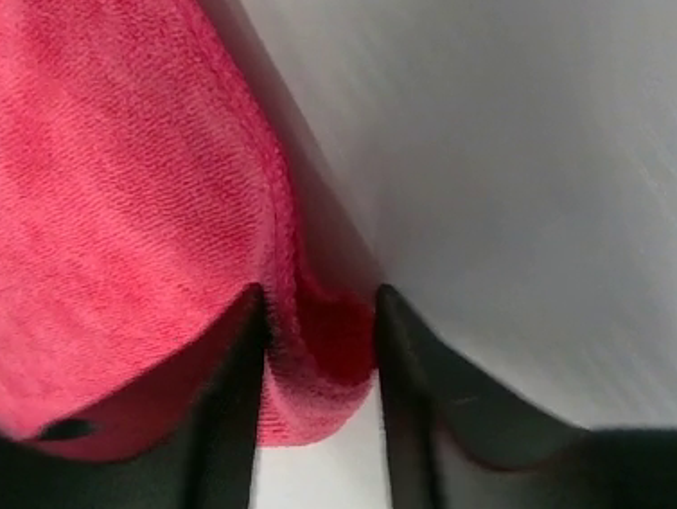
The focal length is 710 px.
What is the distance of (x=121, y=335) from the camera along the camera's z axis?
189mm

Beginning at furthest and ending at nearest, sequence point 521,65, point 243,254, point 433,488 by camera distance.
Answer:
point 243,254
point 521,65
point 433,488

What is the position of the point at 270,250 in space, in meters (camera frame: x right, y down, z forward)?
(-0.014, -0.001, 0.147)

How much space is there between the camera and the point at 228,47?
0.452 feet

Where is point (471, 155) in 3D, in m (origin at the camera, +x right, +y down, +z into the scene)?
(0.024, -0.018, 0.128)

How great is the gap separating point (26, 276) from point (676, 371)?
16.2 cm

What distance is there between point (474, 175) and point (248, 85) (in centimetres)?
4.9

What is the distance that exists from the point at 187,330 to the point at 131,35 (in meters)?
0.073

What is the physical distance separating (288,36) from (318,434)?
0.280 ft

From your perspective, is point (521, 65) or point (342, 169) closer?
point (521, 65)

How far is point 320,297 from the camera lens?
15.3 cm

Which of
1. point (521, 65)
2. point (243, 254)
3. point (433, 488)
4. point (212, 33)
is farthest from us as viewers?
point (243, 254)

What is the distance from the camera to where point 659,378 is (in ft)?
0.446

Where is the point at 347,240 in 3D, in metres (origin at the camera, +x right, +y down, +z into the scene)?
(0.002, -0.004, 0.151)

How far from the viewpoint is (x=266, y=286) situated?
146 millimetres

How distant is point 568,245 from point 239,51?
0.073 m

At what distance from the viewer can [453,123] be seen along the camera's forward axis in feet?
0.413

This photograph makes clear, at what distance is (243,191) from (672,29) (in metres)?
0.087

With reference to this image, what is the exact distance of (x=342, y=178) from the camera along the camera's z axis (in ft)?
0.471

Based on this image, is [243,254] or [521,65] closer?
[521,65]

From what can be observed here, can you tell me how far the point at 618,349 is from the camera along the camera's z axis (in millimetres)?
136

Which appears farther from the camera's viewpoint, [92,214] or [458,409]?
[92,214]

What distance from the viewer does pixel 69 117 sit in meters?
0.159
